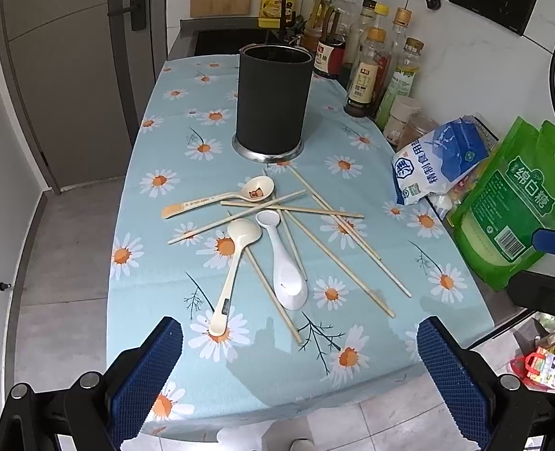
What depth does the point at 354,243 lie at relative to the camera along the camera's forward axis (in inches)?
14.46

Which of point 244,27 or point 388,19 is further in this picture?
point 244,27

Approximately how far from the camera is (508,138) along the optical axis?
28.8 centimetres

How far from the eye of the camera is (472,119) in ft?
1.219

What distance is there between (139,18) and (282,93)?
1137 millimetres

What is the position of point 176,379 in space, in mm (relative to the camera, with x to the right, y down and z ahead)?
(-101, 146, 245)

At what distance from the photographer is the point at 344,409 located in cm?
96.3

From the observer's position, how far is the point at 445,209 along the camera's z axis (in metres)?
0.404

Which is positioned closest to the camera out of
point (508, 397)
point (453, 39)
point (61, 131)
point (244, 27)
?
point (508, 397)

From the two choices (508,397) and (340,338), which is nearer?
(508,397)

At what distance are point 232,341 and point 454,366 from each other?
238 mm

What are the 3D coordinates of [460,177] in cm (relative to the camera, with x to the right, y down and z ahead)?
(26.3, -7.3, 36.3)

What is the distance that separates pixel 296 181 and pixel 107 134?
4.691 feet

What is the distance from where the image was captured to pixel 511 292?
0.109m

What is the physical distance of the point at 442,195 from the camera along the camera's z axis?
0.406 m

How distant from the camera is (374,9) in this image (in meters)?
0.518

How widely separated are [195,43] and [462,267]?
1.058 meters

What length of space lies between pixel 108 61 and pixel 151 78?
250mm

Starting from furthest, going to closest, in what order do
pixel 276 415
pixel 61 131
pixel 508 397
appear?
pixel 61 131
pixel 276 415
pixel 508 397

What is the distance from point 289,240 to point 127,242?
20.7cm

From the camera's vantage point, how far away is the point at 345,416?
94.5cm

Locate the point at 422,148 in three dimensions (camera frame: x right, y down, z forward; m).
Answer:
(0.228, -0.127, 0.418)
